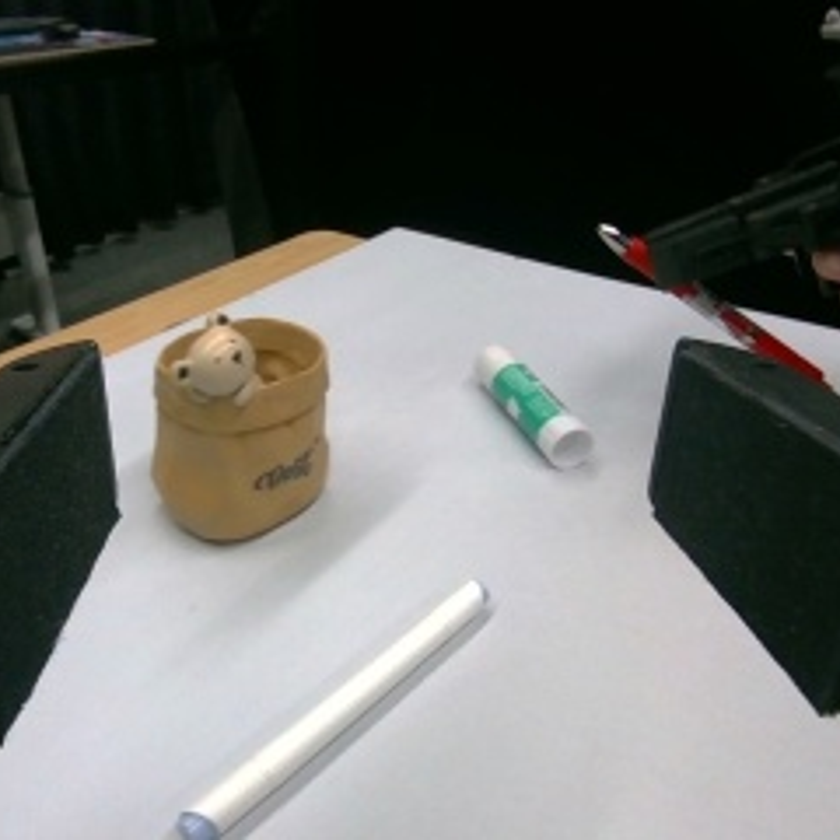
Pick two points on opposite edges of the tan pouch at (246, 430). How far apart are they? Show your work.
Actual span ≈ 7.3 cm
Endpoints: (159, 430), (323, 430)
Apparent span = 323 − 159 = 164 px
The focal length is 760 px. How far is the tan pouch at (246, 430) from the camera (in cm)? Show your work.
Distance from the camera = focal length × actual span / apparent span = 760 × 7.3 / 164 = 33.8 cm
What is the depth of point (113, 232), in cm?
254.9
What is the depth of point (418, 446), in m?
0.414
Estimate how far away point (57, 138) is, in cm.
227.8
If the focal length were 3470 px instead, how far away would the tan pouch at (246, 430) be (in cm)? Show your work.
Distance from the camera = focal length × actual span / apparent span = 3470 × 7.3 / 164 = 154.5 cm
